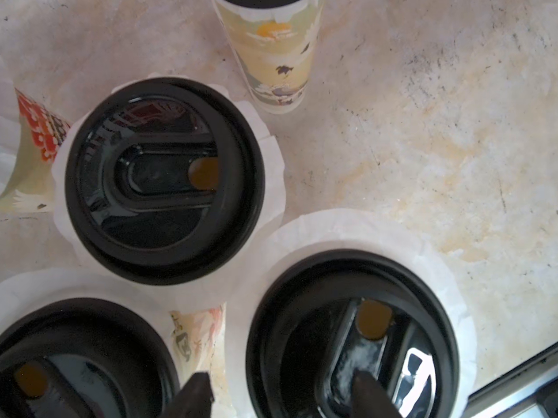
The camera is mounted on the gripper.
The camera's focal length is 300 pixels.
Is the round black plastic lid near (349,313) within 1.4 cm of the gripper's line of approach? no
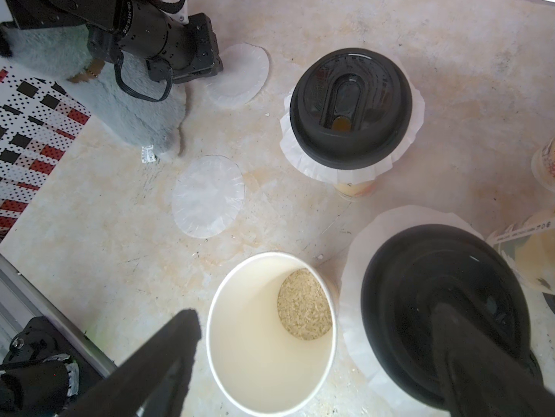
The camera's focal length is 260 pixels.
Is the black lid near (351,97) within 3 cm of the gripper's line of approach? no
